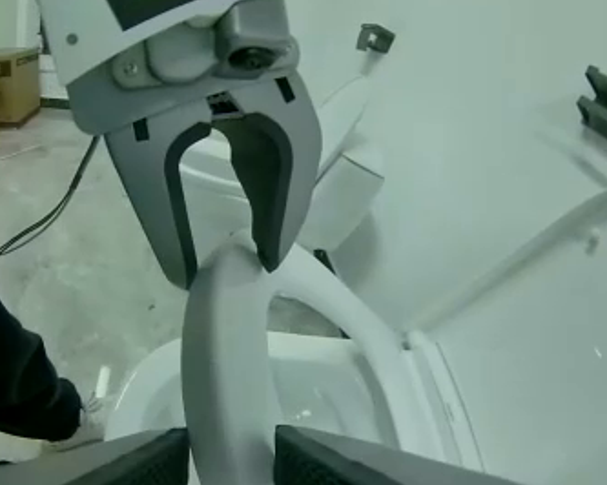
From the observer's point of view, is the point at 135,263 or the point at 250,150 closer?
the point at 250,150

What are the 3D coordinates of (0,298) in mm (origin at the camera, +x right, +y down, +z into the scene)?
(-954, 137, 542)

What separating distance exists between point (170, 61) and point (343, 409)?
50.9 cm

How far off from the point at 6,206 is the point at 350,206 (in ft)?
4.60

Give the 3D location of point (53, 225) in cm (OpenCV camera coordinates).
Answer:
(-97.5, -11.3, 83.1)

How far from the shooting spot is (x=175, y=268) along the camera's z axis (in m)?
0.14

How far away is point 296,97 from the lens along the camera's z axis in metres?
0.14

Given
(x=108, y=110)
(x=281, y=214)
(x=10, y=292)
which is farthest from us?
(x=10, y=292)

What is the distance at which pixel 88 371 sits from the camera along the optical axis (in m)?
0.54

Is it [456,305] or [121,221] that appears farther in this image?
[121,221]

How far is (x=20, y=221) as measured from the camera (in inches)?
30.37

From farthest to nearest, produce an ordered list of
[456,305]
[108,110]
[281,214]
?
[456,305] > [281,214] > [108,110]

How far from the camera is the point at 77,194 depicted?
1.01m

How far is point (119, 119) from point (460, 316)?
557 mm

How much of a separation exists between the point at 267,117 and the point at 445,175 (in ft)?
2.78

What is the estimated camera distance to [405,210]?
0.96 metres

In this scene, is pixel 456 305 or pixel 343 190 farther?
pixel 343 190

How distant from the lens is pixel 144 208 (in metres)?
0.12

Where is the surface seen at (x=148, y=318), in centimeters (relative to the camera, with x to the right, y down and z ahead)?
(-47.4, 22.7, 74.0)

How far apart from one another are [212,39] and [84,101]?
0.06 metres

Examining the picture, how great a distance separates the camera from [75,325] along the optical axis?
2.014 feet

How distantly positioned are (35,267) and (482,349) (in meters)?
1.25

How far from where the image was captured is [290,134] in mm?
144
